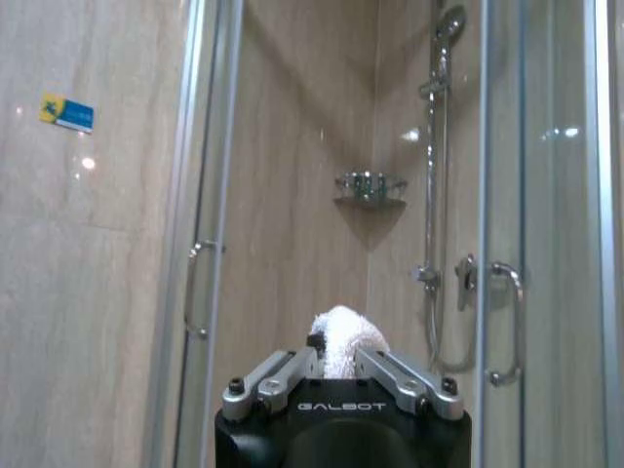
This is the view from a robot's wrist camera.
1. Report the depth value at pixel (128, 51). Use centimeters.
Roughly 101 cm
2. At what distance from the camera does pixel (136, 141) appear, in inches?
Roughly 40 in
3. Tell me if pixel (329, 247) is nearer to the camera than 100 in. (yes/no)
Yes
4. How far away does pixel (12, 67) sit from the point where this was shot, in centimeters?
Roughly 87 cm
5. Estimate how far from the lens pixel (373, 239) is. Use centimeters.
Roughly 145 cm
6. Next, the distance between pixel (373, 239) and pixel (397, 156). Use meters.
Roughly 0.29 m
